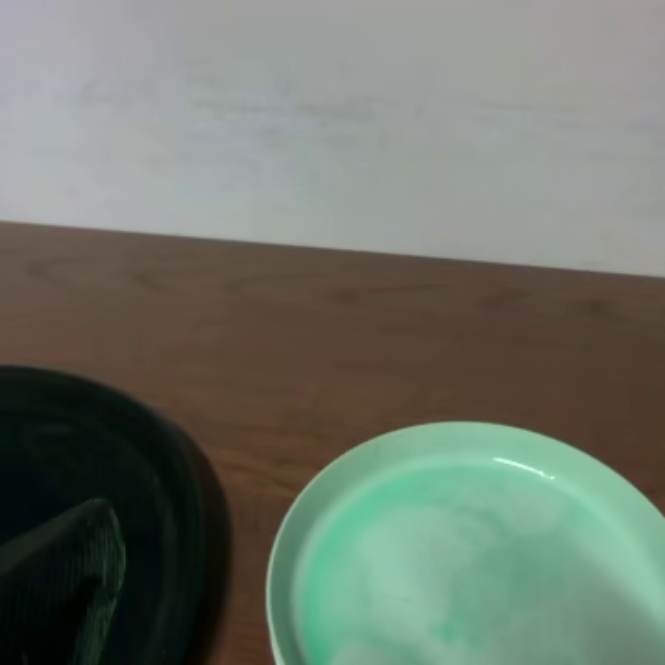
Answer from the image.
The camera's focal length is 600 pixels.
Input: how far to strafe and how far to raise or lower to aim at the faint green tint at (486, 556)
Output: Right by 4 cm / down by 15 cm
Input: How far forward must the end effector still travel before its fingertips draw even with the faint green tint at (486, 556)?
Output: 15 cm
